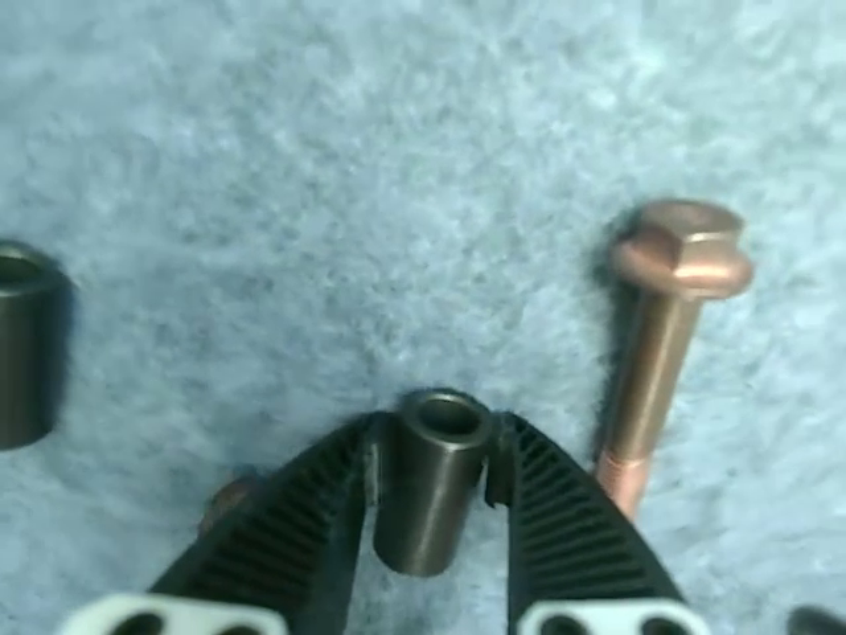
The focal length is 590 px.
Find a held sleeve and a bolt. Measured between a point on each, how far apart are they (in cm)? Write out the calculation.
Held sleeve: pixel (442, 475), depth ~ 10.7 cm
Bolt: pixel (666, 344), depth ~ 9.6 cm
Difference across the image ~ 4.3 cm
Depth difference = 10.7 - 9.6 = 1.1 cm
Straight-line distance = sqrt(difference across the image**2 + depth difference**2) = sqrt(4.3**2 + 1.1**2) = 4.4 cm
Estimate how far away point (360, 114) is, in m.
0.091
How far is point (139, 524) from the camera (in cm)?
13.5
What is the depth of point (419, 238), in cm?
10.0
